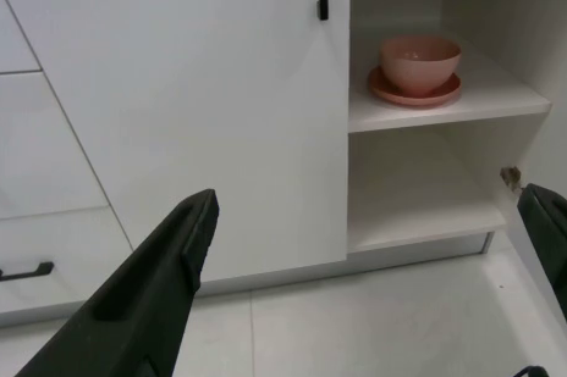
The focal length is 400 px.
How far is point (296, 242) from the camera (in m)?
0.746
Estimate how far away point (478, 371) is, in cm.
74.9
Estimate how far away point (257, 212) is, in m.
0.687
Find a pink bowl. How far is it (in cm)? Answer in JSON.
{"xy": [411, 50], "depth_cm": 74.0}
